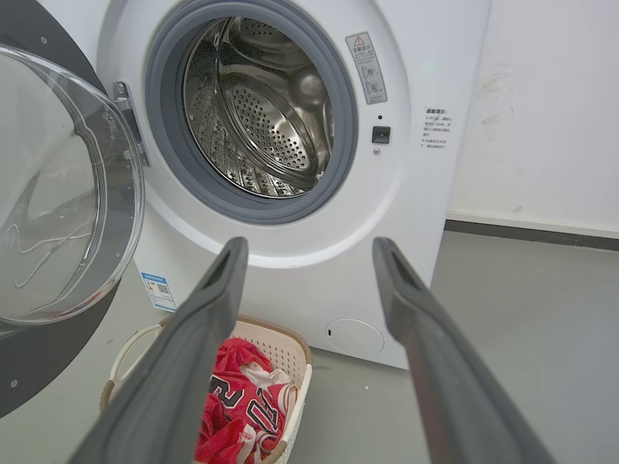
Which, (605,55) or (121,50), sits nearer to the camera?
(121,50)

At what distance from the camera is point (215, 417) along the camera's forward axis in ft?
1.60

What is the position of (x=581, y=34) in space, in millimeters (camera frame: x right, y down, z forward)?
(639, -464, 727)

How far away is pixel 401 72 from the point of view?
14.46 inches

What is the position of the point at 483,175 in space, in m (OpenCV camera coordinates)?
(0.517, -0.168, 0.954)

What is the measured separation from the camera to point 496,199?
980 millimetres

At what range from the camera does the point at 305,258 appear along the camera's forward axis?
1.824ft

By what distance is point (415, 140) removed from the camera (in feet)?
1.28

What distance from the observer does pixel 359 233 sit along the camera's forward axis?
1.629 feet

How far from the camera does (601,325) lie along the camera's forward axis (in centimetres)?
73.5

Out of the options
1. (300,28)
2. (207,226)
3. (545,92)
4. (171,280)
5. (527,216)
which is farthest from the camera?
(527,216)

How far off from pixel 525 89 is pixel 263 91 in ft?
2.21

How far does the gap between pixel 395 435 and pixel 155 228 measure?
0.58m

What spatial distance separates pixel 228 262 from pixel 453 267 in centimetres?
94.7

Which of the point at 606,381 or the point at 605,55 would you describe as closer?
the point at 606,381

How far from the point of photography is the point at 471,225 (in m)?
1.04

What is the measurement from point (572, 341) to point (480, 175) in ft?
1.60

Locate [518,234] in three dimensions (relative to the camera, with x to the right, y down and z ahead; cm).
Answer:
(66.1, 0.7, 101.5)

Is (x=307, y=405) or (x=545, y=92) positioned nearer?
(x=307, y=405)

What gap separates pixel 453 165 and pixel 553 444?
0.50m

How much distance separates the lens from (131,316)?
0.80 m

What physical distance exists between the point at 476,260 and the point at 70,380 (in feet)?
3.49

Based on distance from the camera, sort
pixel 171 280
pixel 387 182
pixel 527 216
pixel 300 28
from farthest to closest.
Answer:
pixel 527 216 > pixel 171 280 > pixel 387 182 > pixel 300 28
